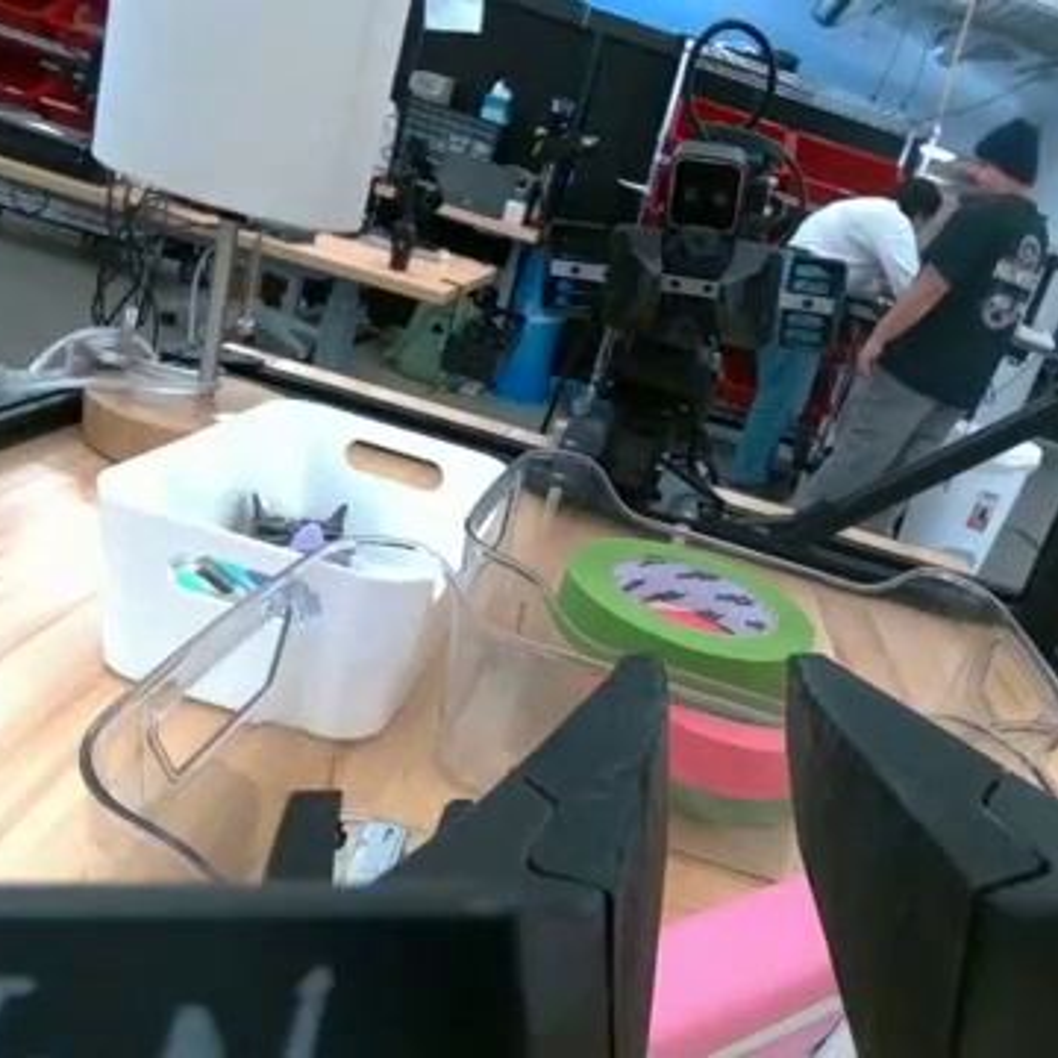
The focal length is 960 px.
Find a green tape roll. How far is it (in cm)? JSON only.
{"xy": [659, 601], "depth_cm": 43.6}
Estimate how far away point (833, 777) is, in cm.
8.6
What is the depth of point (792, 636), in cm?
43.9
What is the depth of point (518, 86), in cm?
436.0
